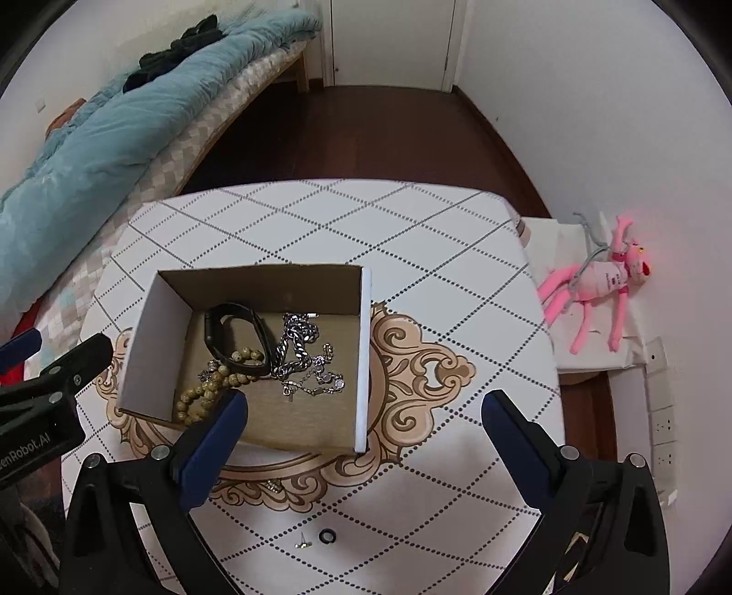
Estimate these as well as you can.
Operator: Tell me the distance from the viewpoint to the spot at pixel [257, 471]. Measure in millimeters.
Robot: ~184 mm.
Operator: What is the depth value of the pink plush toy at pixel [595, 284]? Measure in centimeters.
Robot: ~50.1 cm.
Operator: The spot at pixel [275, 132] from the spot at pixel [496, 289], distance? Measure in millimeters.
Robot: ~1404 mm.
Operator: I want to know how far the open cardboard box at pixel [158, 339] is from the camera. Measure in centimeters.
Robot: ~18.8 cm.
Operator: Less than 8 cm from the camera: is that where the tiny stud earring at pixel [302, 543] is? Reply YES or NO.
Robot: NO.
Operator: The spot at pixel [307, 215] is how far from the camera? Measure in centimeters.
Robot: ~30.2 cm.
